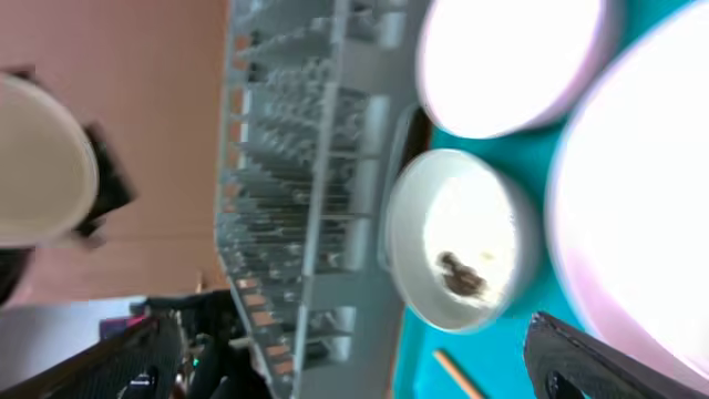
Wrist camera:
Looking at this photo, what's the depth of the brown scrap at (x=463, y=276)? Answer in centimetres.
25.5

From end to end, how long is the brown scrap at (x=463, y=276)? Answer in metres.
0.039

